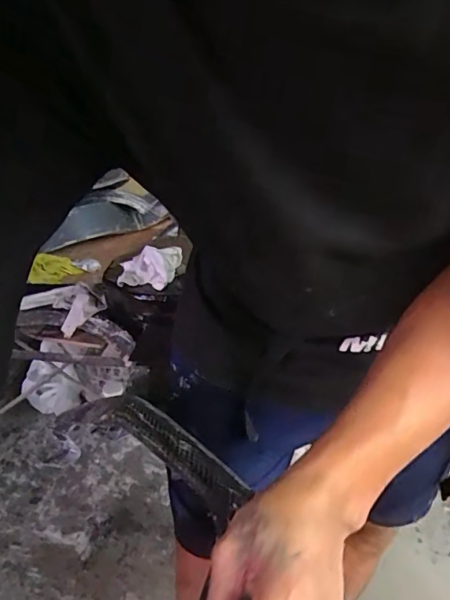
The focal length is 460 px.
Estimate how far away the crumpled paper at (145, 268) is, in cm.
92.9
